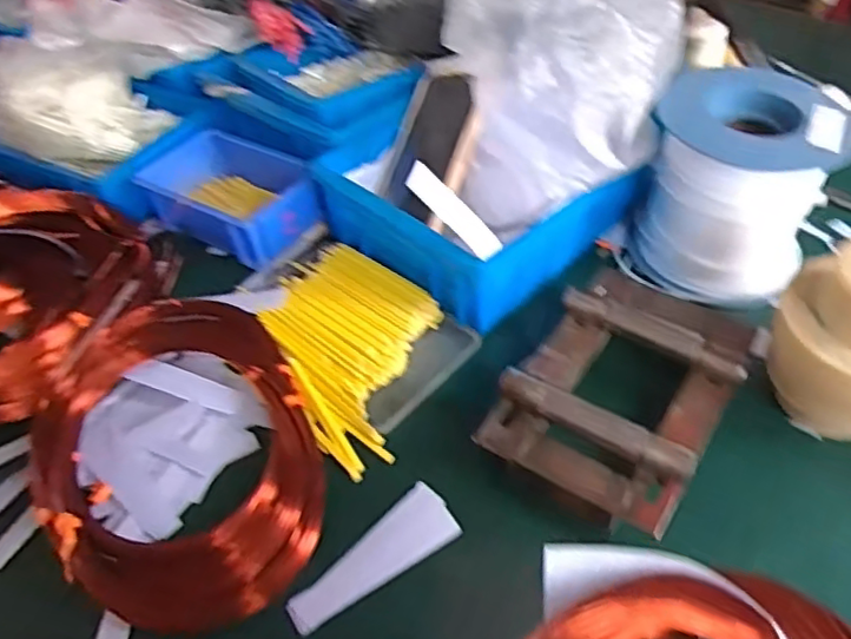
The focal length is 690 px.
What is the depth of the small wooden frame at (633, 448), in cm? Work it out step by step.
Edge pixels: (699, 305), (586, 518)
Physical size ~ 17.0 cm
Size in pixels = sqrt((699 - 586)**2 + (518 - 305)**2) = 241 px
Depth = focal length * physical size / size in pixels = 690 * 17.0 / 241 = 48.7 cm
